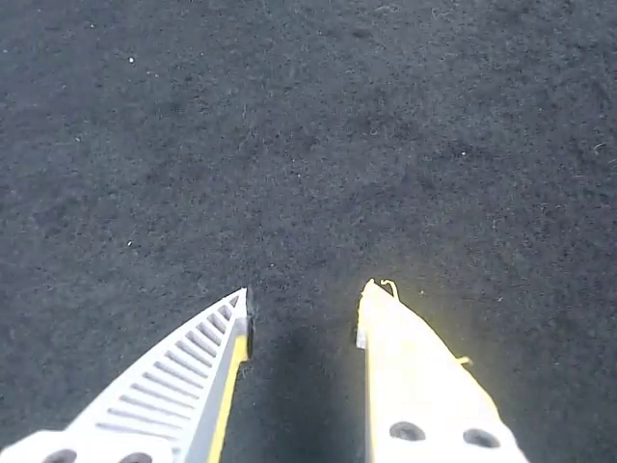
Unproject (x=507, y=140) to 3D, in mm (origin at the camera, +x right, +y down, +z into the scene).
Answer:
(79, -32, 166)

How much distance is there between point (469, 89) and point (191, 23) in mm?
113

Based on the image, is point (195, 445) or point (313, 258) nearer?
point (195, 445)

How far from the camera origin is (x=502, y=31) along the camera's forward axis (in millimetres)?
179

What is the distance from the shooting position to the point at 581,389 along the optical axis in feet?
0.464

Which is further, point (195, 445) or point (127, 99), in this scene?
point (127, 99)

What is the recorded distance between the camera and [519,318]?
147 millimetres

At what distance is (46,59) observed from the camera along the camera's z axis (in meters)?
0.172

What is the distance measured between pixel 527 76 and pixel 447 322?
10.3 cm

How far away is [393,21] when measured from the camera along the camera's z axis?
18.0 cm

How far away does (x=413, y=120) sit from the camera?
16.7 cm

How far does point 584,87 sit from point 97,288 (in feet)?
0.645

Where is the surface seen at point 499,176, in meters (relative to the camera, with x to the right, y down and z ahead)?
(0.074, -0.018, 0.162)

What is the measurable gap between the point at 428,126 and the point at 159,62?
0.351 feet

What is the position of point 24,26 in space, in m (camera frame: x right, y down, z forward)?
(-0.109, -0.080, 0.175)

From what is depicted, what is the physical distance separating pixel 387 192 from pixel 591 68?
0.100 meters

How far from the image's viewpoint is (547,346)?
0.476ft

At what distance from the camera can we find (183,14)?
0.178m

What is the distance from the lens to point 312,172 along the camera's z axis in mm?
161

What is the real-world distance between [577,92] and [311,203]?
114 mm
